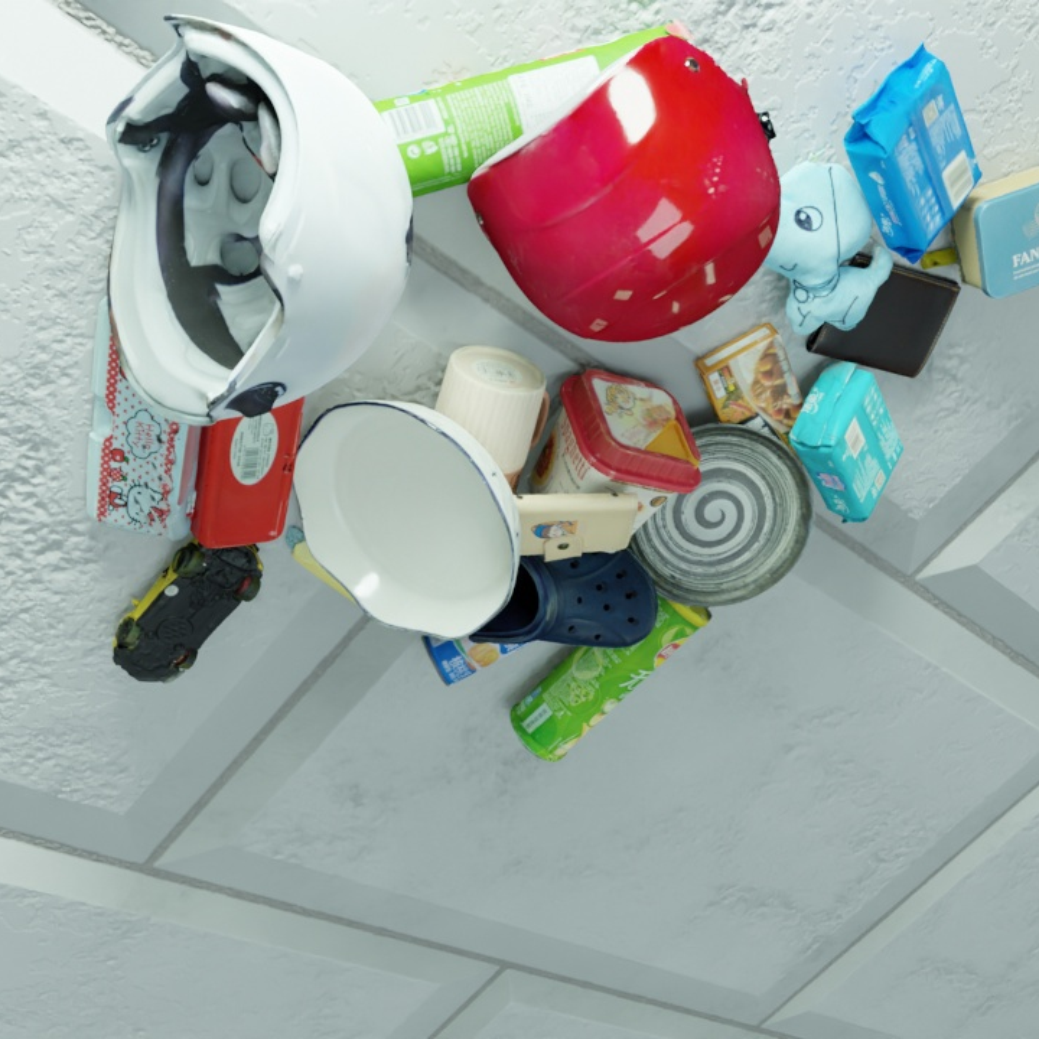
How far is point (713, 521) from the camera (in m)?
1.183
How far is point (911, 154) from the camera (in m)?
1.015
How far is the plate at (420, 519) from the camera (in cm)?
103.9
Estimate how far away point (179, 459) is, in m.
0.963
